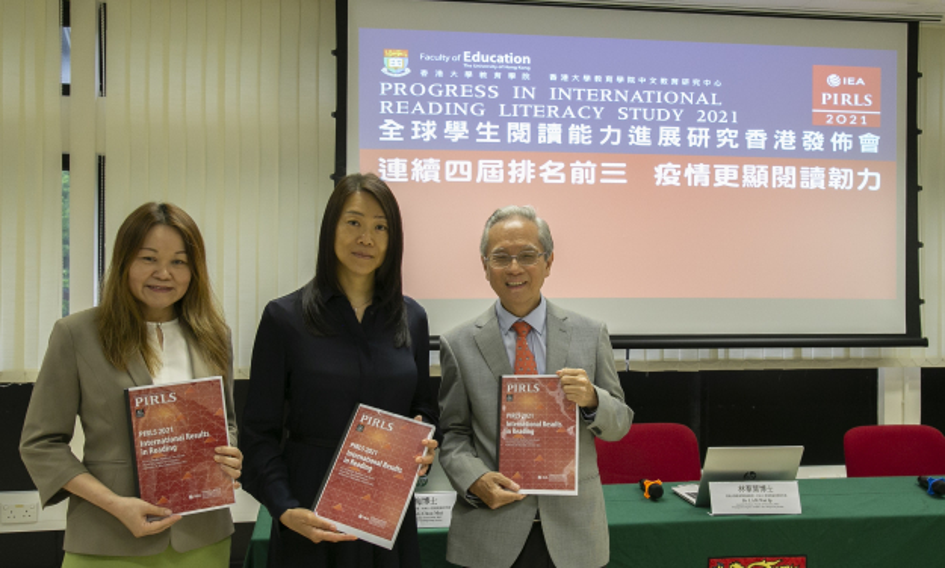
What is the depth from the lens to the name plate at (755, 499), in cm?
198.7
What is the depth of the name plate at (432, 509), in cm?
189.5
